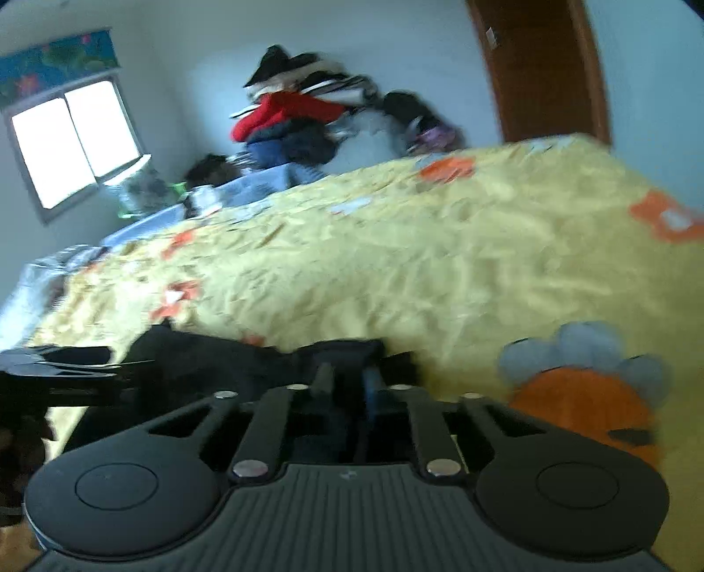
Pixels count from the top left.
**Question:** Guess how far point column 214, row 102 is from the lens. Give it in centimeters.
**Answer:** 244.6

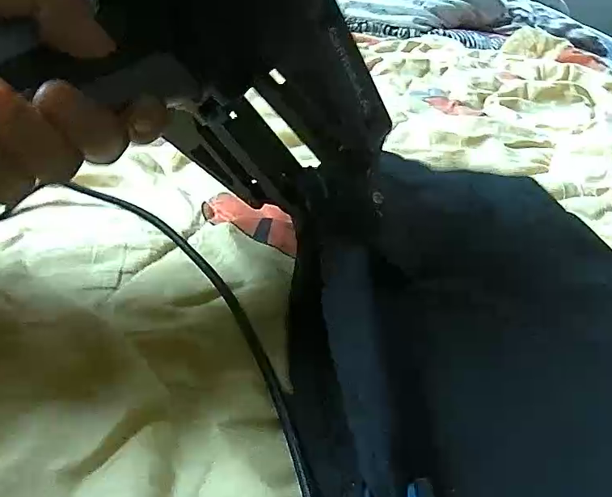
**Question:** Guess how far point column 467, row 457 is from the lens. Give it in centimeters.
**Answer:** 17.0

